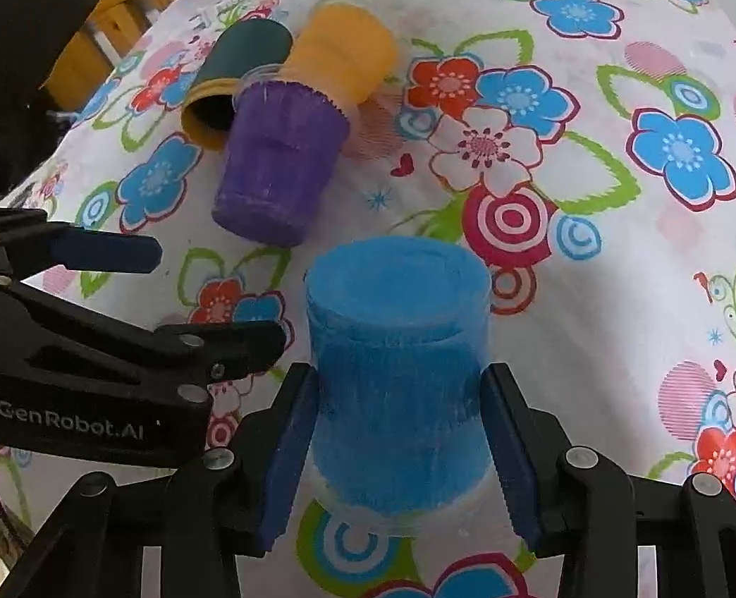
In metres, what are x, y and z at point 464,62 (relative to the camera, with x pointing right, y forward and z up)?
(0.069, 0.278, 0.172)

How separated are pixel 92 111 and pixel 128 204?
0.219 metres

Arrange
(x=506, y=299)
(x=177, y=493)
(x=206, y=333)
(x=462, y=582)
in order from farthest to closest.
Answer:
(x=506, y=299) > (x=462, y=582) > (x=206, y=333) > (x=177, y=493)

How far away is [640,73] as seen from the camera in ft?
0.787

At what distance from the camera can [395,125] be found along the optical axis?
0.263 metres

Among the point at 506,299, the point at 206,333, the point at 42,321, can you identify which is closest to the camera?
the point at 42,321

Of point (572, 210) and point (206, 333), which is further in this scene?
point (572, 210)

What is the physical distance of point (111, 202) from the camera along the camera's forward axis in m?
0.307

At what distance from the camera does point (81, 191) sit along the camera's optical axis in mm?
329

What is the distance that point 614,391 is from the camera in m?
0.170

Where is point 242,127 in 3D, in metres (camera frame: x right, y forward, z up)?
(-0.067, 0.207, 0.088)

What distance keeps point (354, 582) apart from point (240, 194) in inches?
7.32

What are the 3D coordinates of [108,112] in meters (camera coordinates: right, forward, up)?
(-0.289, 0.382, 0.196)

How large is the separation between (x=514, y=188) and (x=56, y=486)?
34.2 centimetres

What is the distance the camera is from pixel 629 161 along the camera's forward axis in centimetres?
21.4

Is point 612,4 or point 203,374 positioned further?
point 612,4

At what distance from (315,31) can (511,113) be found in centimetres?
13.5

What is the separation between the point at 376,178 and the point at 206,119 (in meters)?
0.142

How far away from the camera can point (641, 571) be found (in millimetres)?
132

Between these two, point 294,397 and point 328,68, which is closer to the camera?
point 294,397

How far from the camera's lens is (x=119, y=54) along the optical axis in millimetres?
654

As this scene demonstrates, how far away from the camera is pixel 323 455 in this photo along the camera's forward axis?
126mm

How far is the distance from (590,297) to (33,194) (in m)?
0.511
